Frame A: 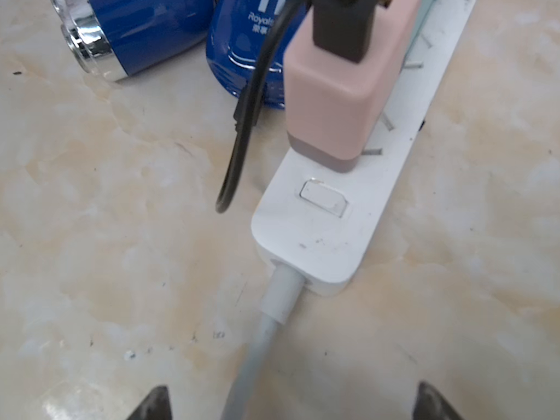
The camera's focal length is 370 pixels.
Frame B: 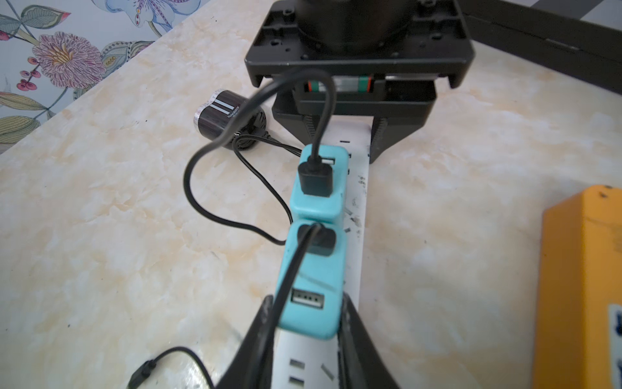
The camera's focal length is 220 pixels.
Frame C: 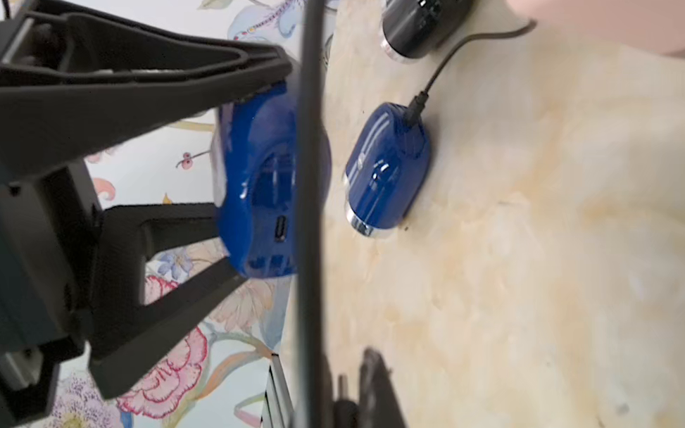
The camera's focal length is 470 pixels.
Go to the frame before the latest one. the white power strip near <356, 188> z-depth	14.1 cm.
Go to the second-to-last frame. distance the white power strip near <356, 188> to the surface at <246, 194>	10.8 cm.
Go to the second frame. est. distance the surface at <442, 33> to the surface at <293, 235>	10.6 cm.
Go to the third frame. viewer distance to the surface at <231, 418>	66.6 cm.
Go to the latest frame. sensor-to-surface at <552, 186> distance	16.6 cm.
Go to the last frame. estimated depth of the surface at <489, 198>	20.3 cm.
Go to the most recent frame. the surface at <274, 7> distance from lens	61.3 cm.
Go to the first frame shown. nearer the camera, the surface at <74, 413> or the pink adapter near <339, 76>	The pink adapter near <339, 76>.
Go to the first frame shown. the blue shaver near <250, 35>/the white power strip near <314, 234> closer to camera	The white power strip.
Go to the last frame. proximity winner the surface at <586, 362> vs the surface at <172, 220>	The surface at <586, 362>.
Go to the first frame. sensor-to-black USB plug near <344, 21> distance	8.2 cm.
